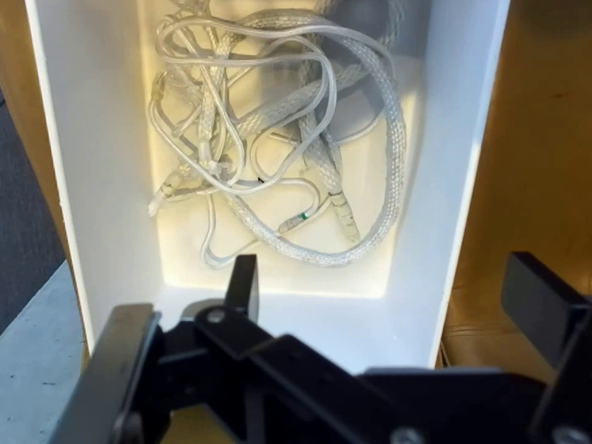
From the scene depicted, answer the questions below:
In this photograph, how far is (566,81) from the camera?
460 millimetres

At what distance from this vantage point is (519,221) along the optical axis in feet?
1.690

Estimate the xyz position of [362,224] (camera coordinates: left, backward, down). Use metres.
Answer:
(-0.074, -0.503, 0.003)

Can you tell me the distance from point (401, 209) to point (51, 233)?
1.126 metres

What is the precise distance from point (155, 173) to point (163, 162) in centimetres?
1.7

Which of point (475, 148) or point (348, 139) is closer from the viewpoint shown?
point (475, 148)

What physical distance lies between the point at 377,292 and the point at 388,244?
0.064 m

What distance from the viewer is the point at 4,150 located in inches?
47.01

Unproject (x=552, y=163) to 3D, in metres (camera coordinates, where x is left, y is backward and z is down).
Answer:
(-0.281, -0.492, -0.064)

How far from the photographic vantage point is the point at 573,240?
1.734 ft

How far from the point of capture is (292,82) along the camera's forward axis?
0.442 m

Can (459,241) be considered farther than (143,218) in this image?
No

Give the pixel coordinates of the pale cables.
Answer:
(287, 107)

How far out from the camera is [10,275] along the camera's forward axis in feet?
4.337

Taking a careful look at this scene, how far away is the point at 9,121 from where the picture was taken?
1166mm

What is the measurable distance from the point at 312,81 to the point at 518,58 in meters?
0.208

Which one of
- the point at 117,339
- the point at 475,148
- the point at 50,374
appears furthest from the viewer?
the point at 50,374

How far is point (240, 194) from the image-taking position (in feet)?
1.562
